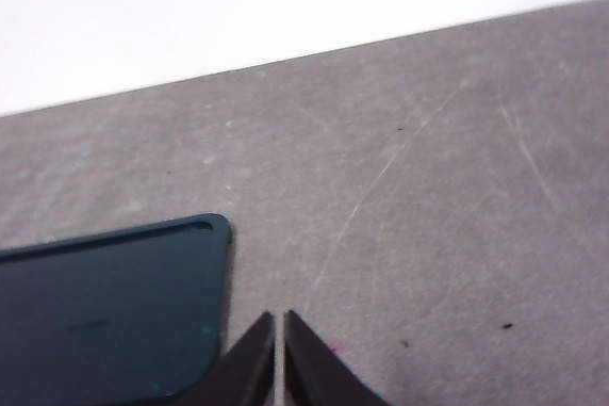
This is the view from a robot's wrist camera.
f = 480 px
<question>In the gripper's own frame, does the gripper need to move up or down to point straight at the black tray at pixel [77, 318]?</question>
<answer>down</answer>
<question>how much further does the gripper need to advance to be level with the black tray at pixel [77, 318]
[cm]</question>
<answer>16.4 cm</answer>
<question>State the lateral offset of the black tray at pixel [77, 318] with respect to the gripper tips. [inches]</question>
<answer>5.1 in left</answer>
